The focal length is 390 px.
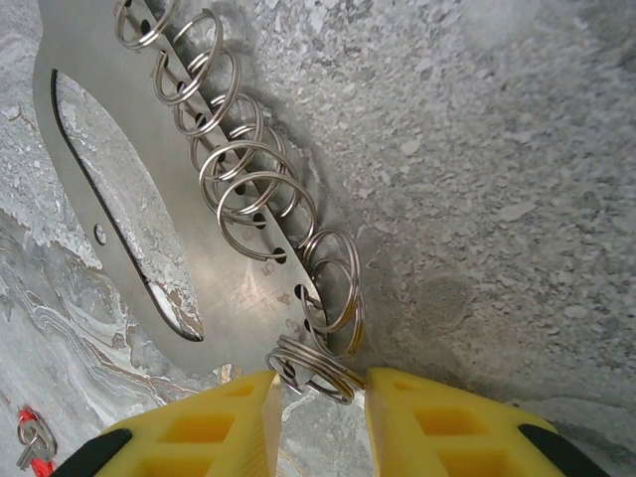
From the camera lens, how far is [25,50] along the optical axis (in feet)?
0.460

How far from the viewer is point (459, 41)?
0.068 metres

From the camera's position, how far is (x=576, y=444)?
0.073 m

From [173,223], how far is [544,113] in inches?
3.94

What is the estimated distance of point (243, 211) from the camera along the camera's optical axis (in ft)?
0.323

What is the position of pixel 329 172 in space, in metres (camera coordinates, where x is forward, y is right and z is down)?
(0.087, 0.002, -0.015)

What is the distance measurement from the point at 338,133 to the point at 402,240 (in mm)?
27

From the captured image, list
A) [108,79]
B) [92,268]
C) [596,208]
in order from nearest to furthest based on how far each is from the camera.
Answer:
[596,208]
[108,79]
[92,268]

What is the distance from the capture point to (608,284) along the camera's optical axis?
65 millimetres

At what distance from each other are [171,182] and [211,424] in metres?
0.071

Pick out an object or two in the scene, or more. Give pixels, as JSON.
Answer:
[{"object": "keyring", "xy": [311, 370]}]

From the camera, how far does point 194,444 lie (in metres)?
0.060

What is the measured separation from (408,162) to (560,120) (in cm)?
2.6

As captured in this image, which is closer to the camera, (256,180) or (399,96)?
(399,96)

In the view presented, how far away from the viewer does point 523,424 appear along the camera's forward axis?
6.3 centimetres

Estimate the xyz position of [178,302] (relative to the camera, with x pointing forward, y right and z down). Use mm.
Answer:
(126, -46, 21)

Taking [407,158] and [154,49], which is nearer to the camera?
[407,158]

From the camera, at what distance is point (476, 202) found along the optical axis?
0.238 ft
